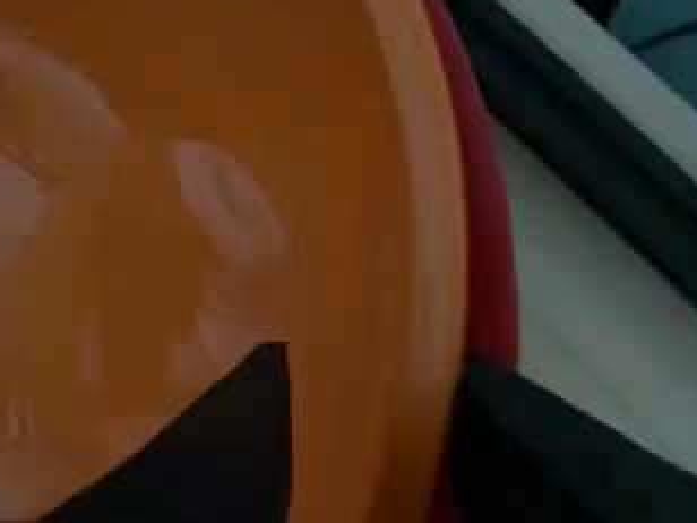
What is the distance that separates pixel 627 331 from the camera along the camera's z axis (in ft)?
0.72

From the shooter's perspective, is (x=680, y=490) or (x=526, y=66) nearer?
(x=680, y=490)

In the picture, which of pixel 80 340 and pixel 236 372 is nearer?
pixel 236 372

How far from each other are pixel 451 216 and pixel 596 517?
41 mm

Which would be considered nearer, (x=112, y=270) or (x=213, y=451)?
(x=213, y=451)

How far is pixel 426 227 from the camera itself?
92 mm

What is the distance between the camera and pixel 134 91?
0.506 feet

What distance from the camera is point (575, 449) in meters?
0.07

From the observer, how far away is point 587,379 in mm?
220

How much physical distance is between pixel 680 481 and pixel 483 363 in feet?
0.11

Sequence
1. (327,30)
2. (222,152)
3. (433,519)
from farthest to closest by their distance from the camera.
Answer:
(222,152) > (327,30) > (433,519)

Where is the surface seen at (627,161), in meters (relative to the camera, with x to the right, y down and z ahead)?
(0.075, -0.027, 0.204)

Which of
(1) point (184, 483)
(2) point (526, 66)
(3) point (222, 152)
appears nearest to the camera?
(1) point (184, 483)

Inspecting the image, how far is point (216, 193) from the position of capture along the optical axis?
14.8 centimetres

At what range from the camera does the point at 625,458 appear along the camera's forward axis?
0.07m

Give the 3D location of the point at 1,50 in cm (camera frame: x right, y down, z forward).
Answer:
(-7.9, -4.8, 16.0)

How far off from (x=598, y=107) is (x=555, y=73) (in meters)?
0.01

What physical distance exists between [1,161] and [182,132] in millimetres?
46

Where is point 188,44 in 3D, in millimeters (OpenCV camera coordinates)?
(-32, -44, 145)

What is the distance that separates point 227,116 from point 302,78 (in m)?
0.02

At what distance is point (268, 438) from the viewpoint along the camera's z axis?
7.9 cm

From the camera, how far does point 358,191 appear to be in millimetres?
124

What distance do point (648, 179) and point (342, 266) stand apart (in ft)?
0.37
